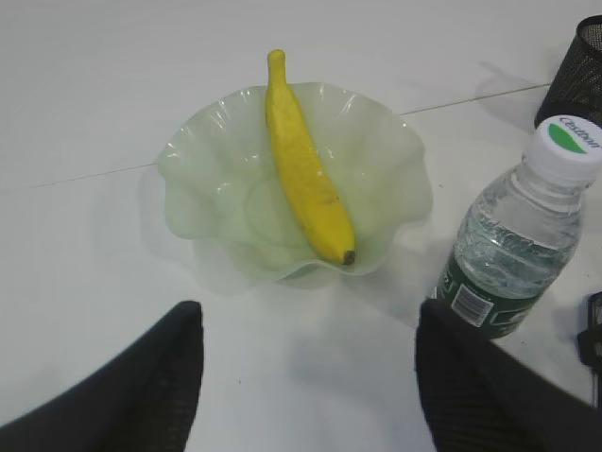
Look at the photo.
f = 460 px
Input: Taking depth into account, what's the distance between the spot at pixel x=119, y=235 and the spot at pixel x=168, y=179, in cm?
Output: Roughly 7.2 centimetres
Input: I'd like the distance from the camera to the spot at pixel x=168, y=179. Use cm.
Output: Roughly 36.5 centimetres
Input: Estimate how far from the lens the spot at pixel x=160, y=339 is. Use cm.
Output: Roughly 9.6 centimetres
